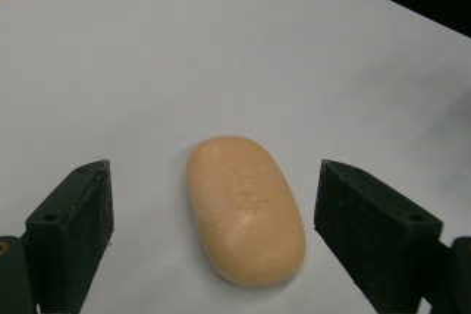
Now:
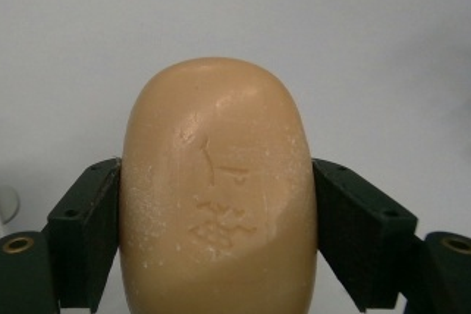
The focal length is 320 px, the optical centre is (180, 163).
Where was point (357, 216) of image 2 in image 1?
on the gripper
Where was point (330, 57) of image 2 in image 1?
[289, 89]
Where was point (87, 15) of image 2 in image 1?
[26, 49]
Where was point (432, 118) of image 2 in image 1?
[396, 150]
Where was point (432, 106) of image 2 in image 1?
[394, 138]
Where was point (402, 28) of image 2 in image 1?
[358, 58]
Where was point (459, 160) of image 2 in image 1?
[429, 196]
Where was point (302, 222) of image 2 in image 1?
moved
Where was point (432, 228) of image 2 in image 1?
hidden
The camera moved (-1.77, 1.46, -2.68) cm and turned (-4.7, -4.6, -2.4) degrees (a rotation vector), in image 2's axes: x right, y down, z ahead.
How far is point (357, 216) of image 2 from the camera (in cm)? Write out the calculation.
Same point in image 1: it moves with the camera, so can't triangulate
Depth by eye ≈ 7.1 cm
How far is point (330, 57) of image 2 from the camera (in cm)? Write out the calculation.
Same point in image 1: (289, 89)
Lens distortion: small
Without the rotation = (289, 89) rotated by (4.7, 4.6, 2.4) degrees = (325, 63)
Parallax in y = 63 - 57 = 6 px, too small to triangulate
Depth by eye ≈ 27.8 cm
